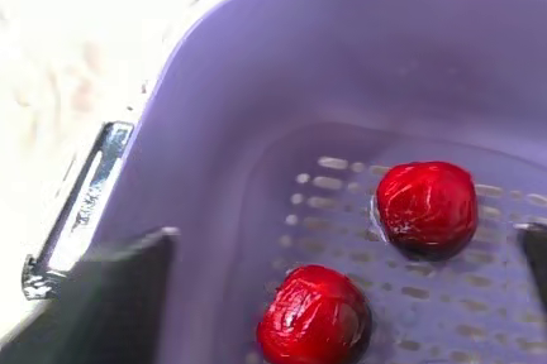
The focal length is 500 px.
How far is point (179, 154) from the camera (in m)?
0.138
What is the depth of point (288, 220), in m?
0.168
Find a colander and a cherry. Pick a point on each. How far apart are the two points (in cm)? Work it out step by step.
Colander: pixel (317, 77), depth: about 15.4 cm
Cherry: pixel (313, 330), depth: about 13.6 cm
Offset in the image plane: about 7.4 cm
Depth offset = 15.4 - 13.6 = 1.8 cm
Distance = sqrt(offset in the image plane^2 + depth offset^2) = sqrt(7.4^2 + 1.8^2) = 7.6 cm
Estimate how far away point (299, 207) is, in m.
0.169
